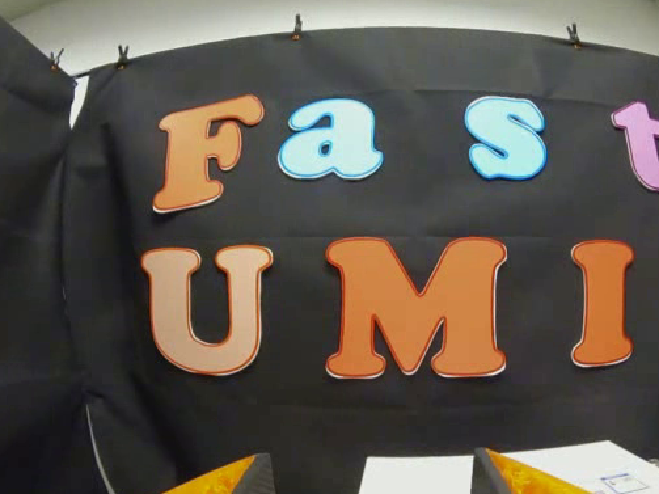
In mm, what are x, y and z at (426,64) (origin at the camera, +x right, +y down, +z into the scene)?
(229, -517, 931)

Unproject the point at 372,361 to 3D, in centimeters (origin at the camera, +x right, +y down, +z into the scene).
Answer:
(8.2, 24.9, 77.6)

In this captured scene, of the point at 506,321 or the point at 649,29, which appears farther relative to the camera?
the point at 649,29

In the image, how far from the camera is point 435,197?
834 mm

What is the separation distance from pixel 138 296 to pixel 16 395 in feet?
1.291

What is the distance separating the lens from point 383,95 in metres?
0.920

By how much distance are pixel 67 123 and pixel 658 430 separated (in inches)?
69.36

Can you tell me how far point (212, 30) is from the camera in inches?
46.54

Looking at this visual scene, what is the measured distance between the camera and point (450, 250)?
2.610 feet

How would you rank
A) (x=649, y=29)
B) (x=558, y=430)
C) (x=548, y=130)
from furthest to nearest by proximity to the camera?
(x=649, y=29) → (x=548, y=130) → (x=558, y=430)

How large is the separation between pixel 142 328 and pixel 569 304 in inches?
36.58

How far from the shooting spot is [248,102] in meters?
0.957

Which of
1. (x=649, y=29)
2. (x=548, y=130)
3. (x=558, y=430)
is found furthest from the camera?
(x=649, y=29)

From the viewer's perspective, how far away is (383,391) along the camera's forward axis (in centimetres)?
76.5

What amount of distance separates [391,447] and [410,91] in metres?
0.893

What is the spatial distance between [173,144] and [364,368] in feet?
2.406

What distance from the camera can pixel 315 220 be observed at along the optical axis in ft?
2.800

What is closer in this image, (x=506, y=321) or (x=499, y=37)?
(x=506, y=321)

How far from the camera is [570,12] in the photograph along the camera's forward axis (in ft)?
3.683

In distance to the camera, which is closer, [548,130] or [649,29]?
[548,130]

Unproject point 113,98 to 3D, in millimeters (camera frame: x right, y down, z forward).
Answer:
(-615, -481, 1008)

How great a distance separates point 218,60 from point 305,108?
31.9 centimetres

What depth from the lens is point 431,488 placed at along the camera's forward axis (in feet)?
1.453
